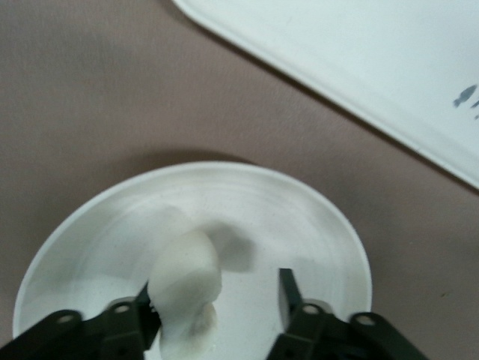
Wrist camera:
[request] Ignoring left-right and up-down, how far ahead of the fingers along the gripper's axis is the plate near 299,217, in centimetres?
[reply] 1.1
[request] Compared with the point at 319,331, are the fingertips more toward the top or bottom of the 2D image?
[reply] top
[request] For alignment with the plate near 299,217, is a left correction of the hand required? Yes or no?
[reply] no
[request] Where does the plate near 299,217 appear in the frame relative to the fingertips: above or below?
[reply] above
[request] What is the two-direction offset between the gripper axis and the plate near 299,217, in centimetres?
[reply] 4.5 right, then 4.1 up
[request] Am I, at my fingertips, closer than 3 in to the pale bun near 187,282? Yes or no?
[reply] yes
